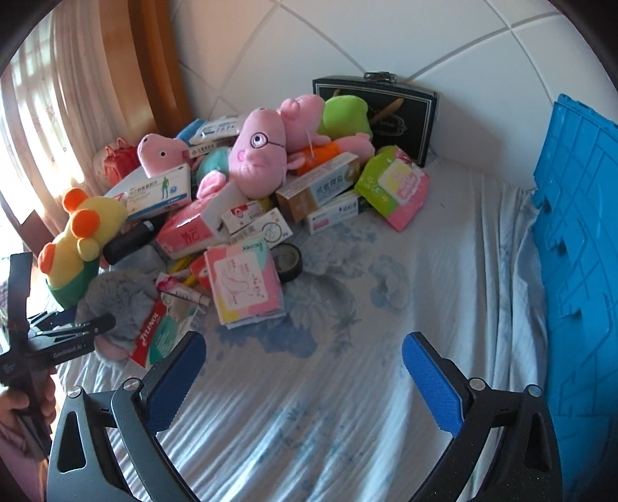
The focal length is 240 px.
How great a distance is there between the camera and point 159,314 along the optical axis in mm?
258

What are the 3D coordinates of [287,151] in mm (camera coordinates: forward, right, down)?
(320, -26, -163)

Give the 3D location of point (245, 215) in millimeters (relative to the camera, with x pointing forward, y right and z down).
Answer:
(278, -72, -58)

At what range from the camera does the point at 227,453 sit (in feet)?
0.549

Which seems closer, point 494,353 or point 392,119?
point 494,353

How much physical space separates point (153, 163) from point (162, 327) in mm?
257

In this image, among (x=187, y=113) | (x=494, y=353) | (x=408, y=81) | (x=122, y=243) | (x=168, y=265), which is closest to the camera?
(x=494, y=353)

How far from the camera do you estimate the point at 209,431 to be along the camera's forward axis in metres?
0.182

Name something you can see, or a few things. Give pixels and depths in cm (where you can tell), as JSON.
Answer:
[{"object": "blue crate", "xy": [579, 251]}, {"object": "cloth-covered table", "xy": [367, 367], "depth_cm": 21.8}, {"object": "black case", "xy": [382, 112], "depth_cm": 40.2}, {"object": "grey plush", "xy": [116, 297], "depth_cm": 22.4}, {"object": "tape roll", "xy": [288, 261], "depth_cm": 29.8}]

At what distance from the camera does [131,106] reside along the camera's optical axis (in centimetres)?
65.2

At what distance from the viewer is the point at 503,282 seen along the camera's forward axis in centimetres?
24.2

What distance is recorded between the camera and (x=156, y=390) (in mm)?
61

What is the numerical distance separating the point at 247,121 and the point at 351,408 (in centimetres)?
36.1

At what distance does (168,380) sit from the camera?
69mm

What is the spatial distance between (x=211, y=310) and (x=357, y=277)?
0.185 meters

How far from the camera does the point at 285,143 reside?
30.8cm

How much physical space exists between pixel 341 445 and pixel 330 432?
17 mm

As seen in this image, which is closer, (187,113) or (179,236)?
(179,236)
